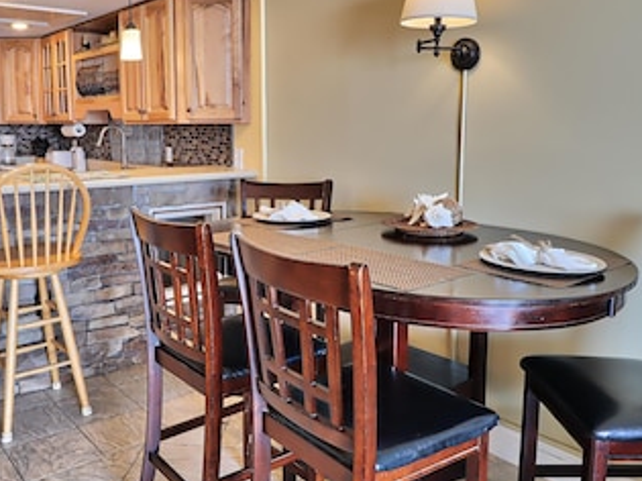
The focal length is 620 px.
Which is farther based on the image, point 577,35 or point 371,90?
point 371,90

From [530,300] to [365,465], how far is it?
0.49m

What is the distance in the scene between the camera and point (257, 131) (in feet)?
11.5

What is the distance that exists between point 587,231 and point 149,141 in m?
3.26

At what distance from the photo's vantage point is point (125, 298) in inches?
126

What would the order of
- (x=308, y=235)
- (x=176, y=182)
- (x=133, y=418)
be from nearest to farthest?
(x=308, y=235), (x=133, y=418), (x=176, y=182)

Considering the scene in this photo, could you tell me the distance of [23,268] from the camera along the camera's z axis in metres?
2.41

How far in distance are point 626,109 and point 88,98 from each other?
367cm

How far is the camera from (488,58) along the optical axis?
94.0 inches

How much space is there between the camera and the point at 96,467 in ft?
7.56

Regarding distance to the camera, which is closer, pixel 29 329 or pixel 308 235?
pixel 308 235

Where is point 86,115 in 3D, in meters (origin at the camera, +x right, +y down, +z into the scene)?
(-1.81, -0.97, 4.58)

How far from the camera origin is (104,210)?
120 inches

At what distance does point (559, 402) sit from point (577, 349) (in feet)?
2.25

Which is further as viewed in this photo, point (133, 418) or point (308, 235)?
point (133, 418)

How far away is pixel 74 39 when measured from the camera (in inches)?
180

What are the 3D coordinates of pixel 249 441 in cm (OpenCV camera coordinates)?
(-24, 65, 206)

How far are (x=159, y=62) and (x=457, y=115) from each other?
193 cm

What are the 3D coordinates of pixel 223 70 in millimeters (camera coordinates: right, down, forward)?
(-573, -994, 3497)

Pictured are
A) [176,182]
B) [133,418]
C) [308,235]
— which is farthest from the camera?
[176,182]

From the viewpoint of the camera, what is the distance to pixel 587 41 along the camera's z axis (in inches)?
83.2

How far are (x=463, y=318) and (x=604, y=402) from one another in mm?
465

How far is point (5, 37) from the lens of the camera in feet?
16.8
